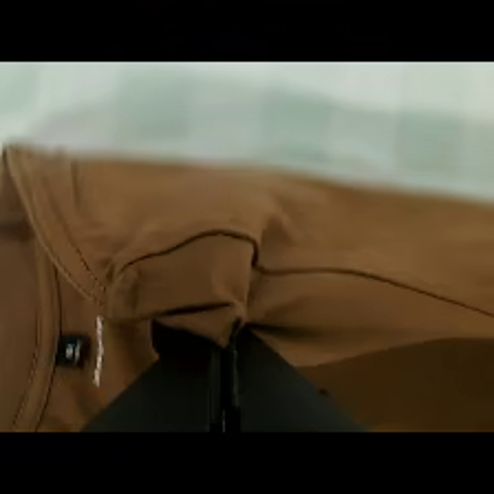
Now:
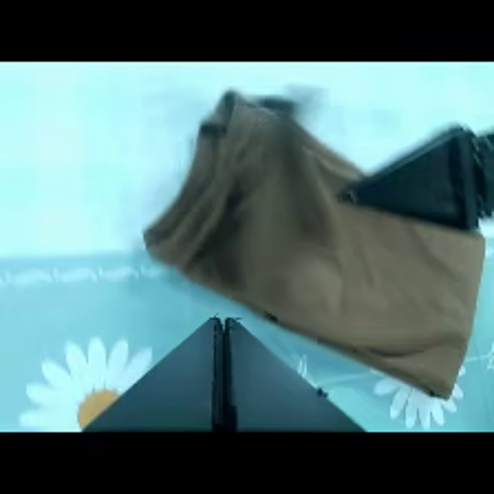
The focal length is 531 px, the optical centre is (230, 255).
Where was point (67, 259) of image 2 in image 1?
out of view
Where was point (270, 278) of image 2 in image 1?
out of view
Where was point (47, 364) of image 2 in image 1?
out of view
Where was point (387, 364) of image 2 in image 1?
out of view
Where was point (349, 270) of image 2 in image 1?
out of view
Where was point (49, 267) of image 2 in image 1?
out of view
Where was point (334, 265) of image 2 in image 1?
out of view
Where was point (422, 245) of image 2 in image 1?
out of view
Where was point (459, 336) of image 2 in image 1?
out of view
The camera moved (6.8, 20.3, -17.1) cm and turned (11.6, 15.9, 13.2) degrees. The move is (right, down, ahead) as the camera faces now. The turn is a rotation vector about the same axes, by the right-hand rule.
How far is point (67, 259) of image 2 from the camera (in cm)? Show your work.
In image 1: out of view, so can't triangulate
Depth ≈ 42.0 cm
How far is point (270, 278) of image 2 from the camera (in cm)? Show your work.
In image 1: out of view, so can't triangulate
Depth ≈ 48.3 cm
